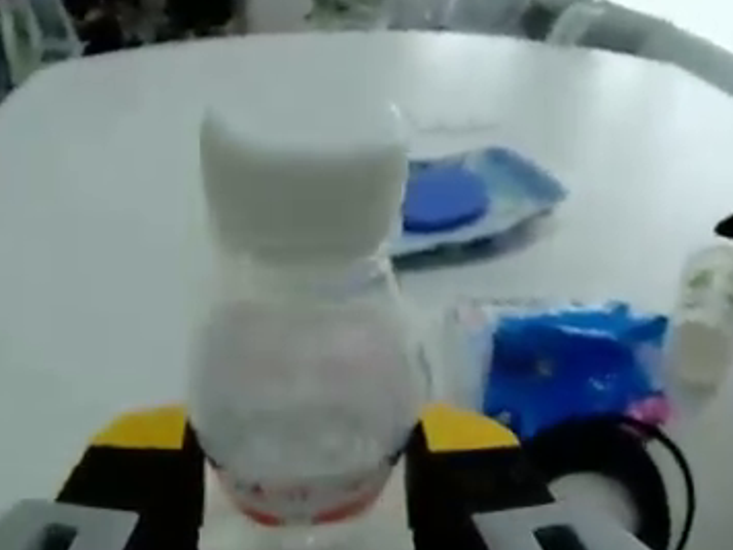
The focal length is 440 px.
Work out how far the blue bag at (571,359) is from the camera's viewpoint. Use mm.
227 millimetres.
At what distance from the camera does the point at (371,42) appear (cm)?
85.8 centimetres.
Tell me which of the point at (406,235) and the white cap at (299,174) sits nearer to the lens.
The white cap at (299,174).
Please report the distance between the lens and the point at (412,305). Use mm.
275 millimetres.
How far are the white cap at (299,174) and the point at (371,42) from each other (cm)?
93.5 centimetres.
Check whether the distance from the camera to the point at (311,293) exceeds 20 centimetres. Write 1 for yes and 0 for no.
0
